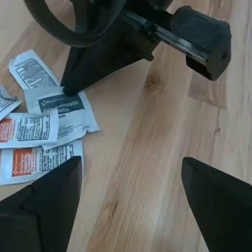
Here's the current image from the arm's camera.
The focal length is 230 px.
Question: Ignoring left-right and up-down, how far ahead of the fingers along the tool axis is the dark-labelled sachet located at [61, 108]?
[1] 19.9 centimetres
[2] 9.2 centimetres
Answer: [2] 9.2 centimetres

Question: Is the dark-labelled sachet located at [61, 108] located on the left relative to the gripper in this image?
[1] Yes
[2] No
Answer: [1] Yes

